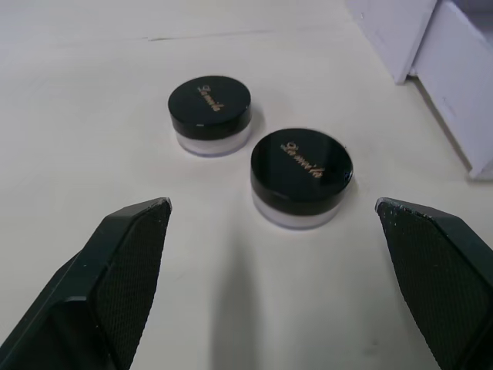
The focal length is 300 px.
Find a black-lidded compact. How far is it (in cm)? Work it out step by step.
Pixel: (302, 167)
Edge pixels: (251, 178), (350, 178)
Span in pixels = 350 − 251 = 99 px
Actual span ≈ 4.8 cm
Distance from the camera = focal length × actual span / span in pixels = 300 × 4.8 / 99 = 14.5 cm
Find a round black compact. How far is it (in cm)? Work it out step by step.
Pixel: (209, 107)
Edge pixels: (171, 116), (250, 116)
Span in pixels = 250 − 171 = 79 px
Actual span ≈ 4.7 cm
Distance from the camera = focal length × actual span / span in pixels = 300 × 4.7 / 79 = 17.8 cm
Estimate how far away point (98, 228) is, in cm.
7.0
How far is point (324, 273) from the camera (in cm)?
13.8
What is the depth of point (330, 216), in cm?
15.3
